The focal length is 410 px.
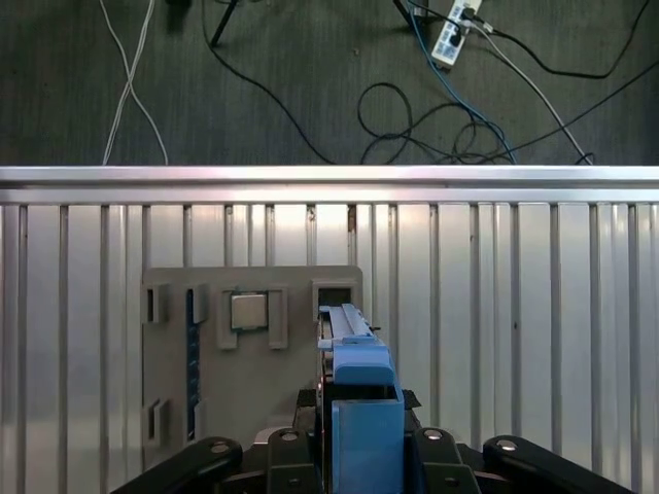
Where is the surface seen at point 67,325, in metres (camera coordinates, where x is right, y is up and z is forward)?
(-0.252, -0.072, 0.393)

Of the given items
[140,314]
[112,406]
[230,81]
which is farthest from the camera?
[230,81]

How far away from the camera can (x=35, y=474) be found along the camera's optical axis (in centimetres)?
38.9

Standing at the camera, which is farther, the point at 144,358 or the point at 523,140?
the point at 523,140

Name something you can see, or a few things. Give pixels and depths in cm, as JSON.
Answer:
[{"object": "small silver chip", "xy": [247, 310], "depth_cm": 37.7}, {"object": "power strip", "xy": [447, 36], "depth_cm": 122.5}, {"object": "disk", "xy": [363, 396], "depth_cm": 12.5}]

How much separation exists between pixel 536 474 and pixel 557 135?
4.589 feet

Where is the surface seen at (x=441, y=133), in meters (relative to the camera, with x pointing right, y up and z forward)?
(0.350, 0.363, 1.249)

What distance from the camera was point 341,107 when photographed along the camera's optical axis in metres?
1.24

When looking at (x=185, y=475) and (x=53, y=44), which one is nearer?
(x=185, y=475)

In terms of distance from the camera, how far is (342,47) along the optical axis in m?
1.25

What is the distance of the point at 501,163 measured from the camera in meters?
1.25

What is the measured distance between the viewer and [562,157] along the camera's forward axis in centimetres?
125.5

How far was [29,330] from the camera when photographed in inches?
15.42

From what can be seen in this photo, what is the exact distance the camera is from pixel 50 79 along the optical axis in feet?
4.07

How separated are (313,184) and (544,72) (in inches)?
47.62

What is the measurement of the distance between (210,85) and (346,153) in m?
0.46

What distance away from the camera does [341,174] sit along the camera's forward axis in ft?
1.31

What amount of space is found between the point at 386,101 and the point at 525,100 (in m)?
0.43
